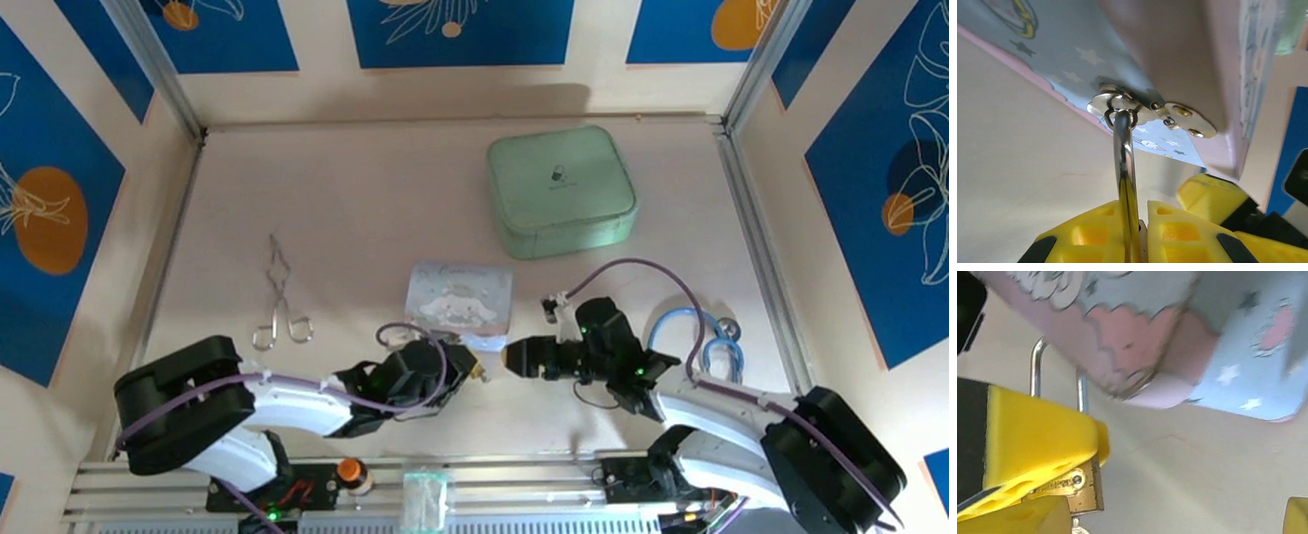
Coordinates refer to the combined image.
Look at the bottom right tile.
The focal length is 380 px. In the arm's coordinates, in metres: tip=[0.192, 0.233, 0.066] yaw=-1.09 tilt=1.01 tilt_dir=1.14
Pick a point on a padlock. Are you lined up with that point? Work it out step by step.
Padlock: pixel (1082, 486)
Where the gripper would land if it went straight down: (1288, 506)
Offset right in the image ≈ -0.054 m
Offset up in the image ≈ 0.007 m
Image right, in the arm's axes = (cos(yaw), sin(yaw)) = (cos(-1.09), sin(-1.09)) = (0.462, -0.887)
Image up, in the arm's axes = (-sin(yaw), cos(yaw)) = (0.887, 0.462)
Move = offset right · image right + offset up · image up = -0.054 · (0.462, -0.887) + 0.007 · (0.887, 0.462) = (-0.019, 0.051) m
Goal = tip + move = (0.192, 0.233) + (-0.019, 0.051) = (0.173, 0.284) m
Length of the move = √((-0.019)² + 0.051²) = 0.054 m
Lined up (within 0.02 m)? 0.054 ≥ 0.02, so no
